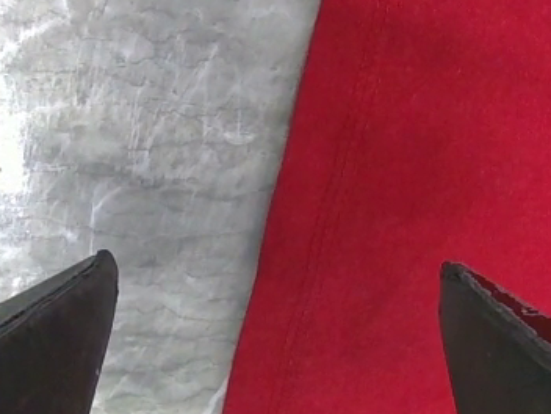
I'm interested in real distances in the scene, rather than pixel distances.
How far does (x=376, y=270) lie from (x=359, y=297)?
0.038ft

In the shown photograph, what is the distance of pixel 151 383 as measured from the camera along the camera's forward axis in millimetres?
211

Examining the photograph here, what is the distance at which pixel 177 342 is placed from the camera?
0.208 m

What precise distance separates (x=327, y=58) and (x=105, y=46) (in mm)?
64

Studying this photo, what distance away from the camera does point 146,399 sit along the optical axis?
8.38 inches

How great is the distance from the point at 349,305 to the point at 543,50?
10.8 cm

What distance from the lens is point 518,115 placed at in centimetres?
20.5

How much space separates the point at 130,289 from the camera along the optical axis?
19.7 centimetres

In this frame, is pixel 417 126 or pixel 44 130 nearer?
pixel 44 130

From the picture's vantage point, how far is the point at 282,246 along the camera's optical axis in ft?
0.666

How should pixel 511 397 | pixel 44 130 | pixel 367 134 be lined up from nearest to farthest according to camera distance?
pixel 511 397
pixel 44 130
pixel 367 134

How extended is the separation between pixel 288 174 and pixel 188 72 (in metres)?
0.044

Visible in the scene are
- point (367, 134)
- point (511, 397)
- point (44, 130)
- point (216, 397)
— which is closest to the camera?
point (511, 397)

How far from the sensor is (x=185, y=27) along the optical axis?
0.566 feet

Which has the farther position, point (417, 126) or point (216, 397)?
point (216, 397)

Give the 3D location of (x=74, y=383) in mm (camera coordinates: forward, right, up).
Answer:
(126, -41, -36)

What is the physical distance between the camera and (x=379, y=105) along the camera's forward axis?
19.3 centimetres

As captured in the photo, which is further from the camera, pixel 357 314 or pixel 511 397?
pixel 357 314

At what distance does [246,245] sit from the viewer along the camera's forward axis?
0.658 ft

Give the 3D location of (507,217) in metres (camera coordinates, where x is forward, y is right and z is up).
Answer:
(0.219, 0.084, -0.004)

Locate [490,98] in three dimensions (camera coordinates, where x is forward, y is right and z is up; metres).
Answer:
(0.200, 0.072, 0.036)

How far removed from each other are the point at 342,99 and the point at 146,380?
0.375 ft

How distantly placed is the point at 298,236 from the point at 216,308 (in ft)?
0.120
